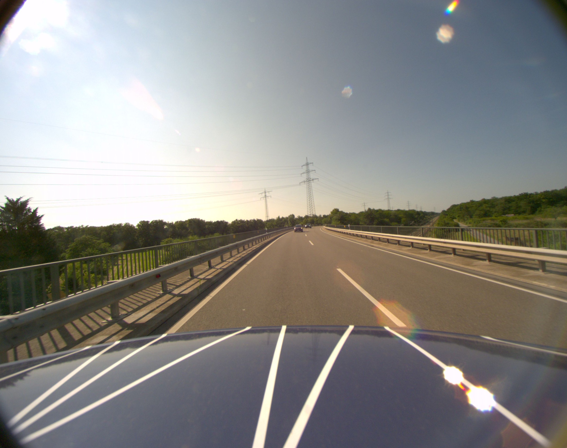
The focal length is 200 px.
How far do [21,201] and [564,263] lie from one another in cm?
4099

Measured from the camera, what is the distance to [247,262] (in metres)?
9.18

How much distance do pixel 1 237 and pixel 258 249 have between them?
29.3 m

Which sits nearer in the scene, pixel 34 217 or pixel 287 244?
pixel 287 244

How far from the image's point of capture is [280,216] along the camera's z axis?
67.1 meters

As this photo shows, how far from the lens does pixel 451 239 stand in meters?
8.85

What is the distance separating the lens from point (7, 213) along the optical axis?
22.0 meters

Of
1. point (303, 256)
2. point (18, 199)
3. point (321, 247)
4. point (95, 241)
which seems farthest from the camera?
point (95, 241)

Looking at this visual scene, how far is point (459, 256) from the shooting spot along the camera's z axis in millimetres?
7864

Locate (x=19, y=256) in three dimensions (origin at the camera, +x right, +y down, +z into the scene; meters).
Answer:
(-28.02, 3.15, 21.04)

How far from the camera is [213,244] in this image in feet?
33.5

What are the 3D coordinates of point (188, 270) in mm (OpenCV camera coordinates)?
(-2546, 1159, 5281)

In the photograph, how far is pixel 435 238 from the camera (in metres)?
9.89

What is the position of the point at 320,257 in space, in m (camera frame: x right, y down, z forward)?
(1.77, 1.53, 9.72)

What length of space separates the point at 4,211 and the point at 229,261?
3116 centimetres

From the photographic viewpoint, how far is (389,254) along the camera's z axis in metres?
10.1

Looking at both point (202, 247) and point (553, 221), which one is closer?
point (202, 247)

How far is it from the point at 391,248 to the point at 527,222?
96154mm

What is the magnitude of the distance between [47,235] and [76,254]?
6961 cm

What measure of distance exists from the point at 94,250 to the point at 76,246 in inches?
963

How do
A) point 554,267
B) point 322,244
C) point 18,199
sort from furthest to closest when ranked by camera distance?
point 18,199 > point 322,244 > point 554,267

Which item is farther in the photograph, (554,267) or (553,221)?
(553,221)

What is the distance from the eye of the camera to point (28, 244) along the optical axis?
22.1 meters
